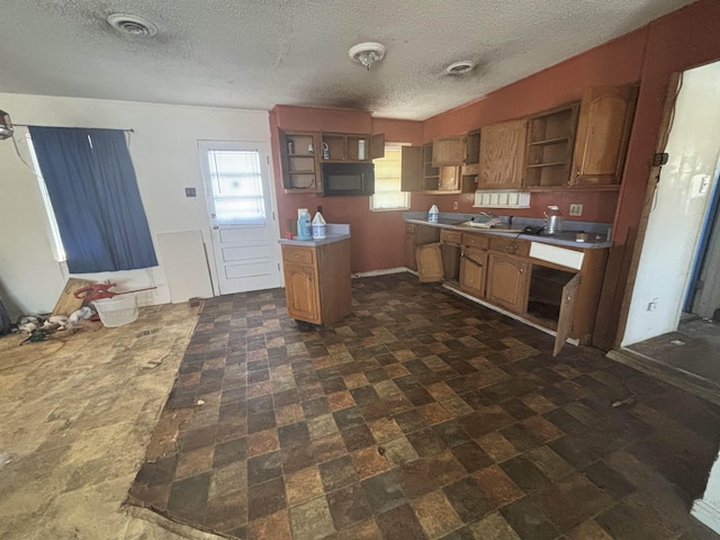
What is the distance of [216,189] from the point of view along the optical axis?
4.11 metres

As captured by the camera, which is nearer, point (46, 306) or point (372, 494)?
point (372, 494)

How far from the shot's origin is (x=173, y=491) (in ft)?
4.79

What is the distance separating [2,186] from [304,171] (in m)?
3.39

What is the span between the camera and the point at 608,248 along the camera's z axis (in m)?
2.50

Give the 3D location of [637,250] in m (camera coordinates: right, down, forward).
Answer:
(2.21, -0.16, 2.31)

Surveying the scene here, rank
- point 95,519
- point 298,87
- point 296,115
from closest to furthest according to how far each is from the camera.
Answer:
point 95,519
point 298,87
point 296,115

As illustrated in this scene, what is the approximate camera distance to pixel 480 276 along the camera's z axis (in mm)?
3557

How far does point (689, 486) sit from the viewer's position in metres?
1.42

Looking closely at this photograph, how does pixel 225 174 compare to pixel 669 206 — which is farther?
pixel 225 174

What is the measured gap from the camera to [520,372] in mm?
2309

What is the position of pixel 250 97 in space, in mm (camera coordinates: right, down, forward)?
(-1333, -2098, 3521)

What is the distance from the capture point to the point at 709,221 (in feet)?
9.30

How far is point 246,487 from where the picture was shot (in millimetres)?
1469

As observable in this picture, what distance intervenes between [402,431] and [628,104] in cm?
305

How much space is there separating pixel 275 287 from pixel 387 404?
3131 mm

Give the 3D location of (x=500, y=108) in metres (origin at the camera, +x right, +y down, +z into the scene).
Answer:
(1.72, -1.99, 3.57)

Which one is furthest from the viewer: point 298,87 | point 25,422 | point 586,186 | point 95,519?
point 298,87

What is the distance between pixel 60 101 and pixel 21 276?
2.10 meters

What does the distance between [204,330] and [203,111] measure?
114 inches

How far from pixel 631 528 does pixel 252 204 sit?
4594 millimetres

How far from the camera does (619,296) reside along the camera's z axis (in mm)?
2461

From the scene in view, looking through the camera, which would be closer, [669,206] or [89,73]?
[669,206]
